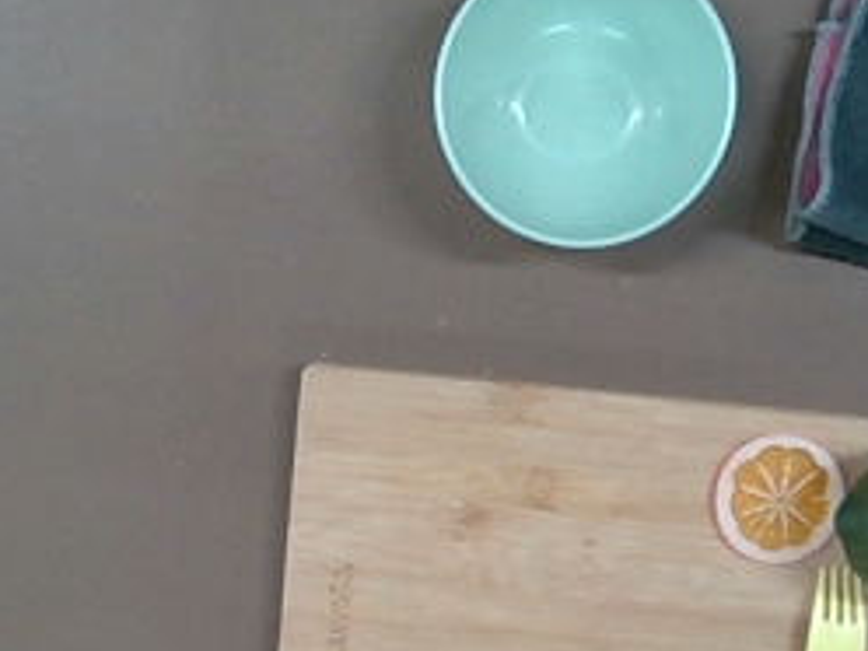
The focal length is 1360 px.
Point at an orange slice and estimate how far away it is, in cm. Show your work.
Pixel: (778, 491)
Endpoints: (778, 435), (778, 561)
Span in pixels = 561 - 435 = 126 px
Actual span ≈ 5.6 cm
Depth = focal length × actual span / span in pixels = 1360 × 5.6 / 126 = 60.4 cm
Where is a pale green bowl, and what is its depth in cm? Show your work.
Pixel: (586, 78)
Endpoints: (435, 94), (736, 94)
Span in pixels = 736 - 435 = 301 px
Actual span ≈ 12.1 cm
Depth = focal length × actual span / span in pixels = 1360 × 12.1 / 301 = 54.7 cm
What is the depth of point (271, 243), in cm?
60.6
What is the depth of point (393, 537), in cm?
60.9
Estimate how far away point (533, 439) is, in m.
0.600
